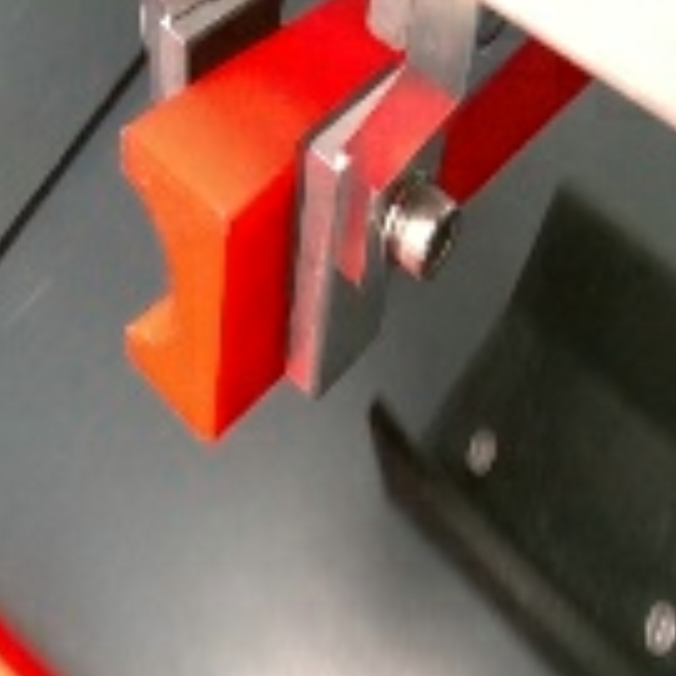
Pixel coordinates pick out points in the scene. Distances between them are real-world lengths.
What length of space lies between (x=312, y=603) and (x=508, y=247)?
0.138m

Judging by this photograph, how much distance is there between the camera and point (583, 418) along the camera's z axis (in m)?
0.311

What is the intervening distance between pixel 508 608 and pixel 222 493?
122mm

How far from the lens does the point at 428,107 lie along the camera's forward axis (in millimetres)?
121

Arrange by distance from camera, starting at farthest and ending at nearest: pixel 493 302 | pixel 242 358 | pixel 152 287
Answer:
pixel 152 287, pixel 493 302, pixel 242 358

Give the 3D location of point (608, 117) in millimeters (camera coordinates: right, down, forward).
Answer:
(112, -68, 357)

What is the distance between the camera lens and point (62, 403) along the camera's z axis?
353 mm

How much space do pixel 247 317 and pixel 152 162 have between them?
0.024 meters

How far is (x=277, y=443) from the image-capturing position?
332mm

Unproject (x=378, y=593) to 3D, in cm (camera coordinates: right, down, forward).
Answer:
(1.5, 7.5, 30.8)

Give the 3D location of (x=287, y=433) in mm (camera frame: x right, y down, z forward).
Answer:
(-22, 31, 334)

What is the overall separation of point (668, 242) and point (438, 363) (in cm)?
9.6

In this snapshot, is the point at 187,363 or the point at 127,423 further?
the point at 127,423

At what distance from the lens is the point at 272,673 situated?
303mm

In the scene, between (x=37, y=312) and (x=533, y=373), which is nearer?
(x=533, y=373)

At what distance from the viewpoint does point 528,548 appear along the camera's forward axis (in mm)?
298

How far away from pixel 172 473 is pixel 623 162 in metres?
0.212

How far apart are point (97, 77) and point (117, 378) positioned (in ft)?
0.390

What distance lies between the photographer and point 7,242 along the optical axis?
1.267 feet

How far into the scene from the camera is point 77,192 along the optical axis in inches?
15.30

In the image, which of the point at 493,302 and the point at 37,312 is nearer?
the point at 493,302

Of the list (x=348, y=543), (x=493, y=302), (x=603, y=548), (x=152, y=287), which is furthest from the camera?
(x=152, y=287)

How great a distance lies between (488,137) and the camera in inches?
6.96
